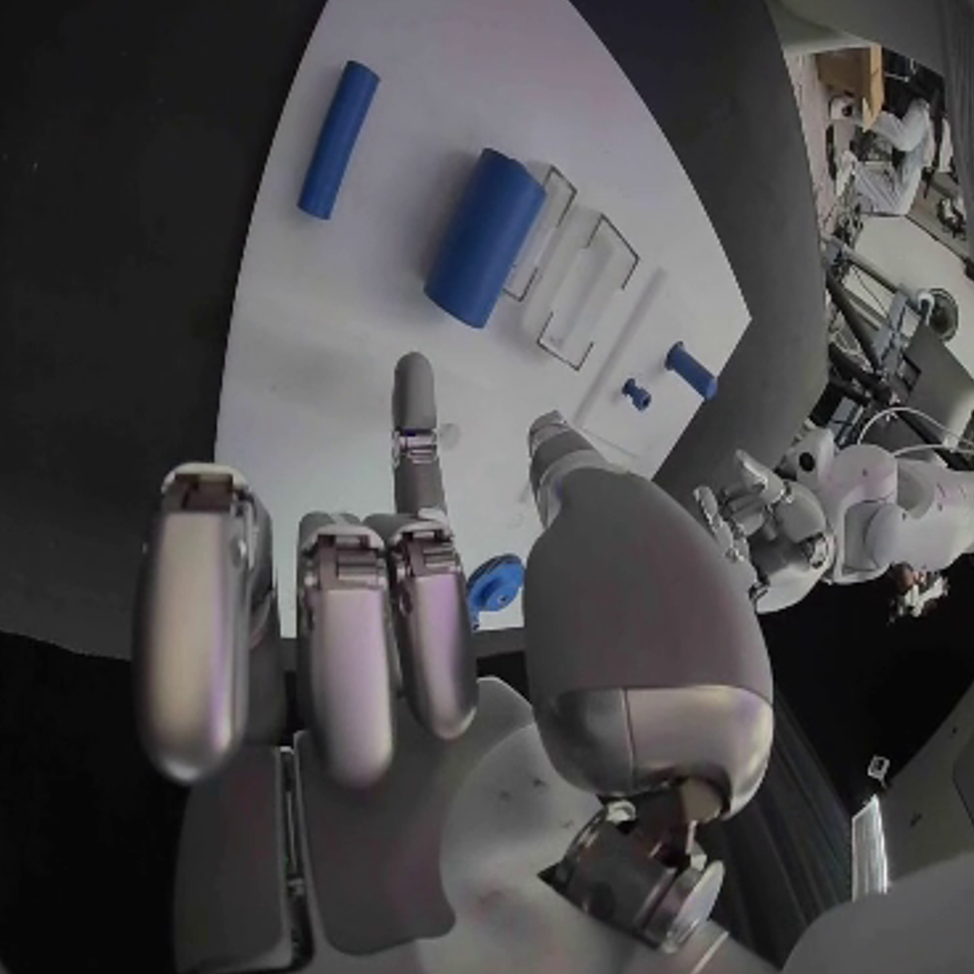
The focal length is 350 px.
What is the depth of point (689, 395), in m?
0.300
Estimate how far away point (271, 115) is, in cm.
9.9
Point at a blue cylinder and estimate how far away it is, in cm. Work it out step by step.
Pixel: (498, 207)
Edges: (449, 310), (518, 164)
Span in the image = √((518 − 449)² + (310 − 164)²) = 161 px
True span ≈ 5.7 cm
Distance = focal length × true span / span in the image = 350 × 5.7 / 161 = 12.4 cm
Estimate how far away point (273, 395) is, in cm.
15.9
